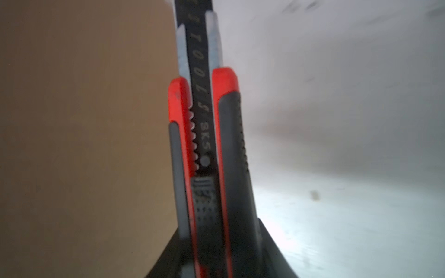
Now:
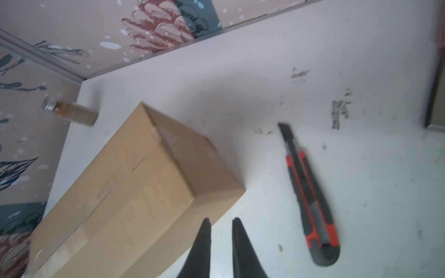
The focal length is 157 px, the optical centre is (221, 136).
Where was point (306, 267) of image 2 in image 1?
[354, 224]
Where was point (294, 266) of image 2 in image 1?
[333, 222]
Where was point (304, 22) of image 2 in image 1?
out of view
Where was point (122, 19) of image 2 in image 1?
out of view
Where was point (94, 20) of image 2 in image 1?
out of view
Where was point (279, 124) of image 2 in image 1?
out of view
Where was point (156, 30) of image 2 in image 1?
out of view
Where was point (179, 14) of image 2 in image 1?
out of view
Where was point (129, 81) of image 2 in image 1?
out of view
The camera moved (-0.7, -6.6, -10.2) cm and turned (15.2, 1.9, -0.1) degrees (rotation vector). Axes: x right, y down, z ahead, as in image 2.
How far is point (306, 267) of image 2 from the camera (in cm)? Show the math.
Same point in image 1: (354, 224)
Lens distortion: small, but non-square pixels can throw off triangulation
Depth by eye ≈ 21.8 cm
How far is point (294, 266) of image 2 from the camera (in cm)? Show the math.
Same point in image 1: (333, 222)
Lens distortion: small, but non-square pixels can throw off triangulation
Depth by eye ≈ 22.3 cm
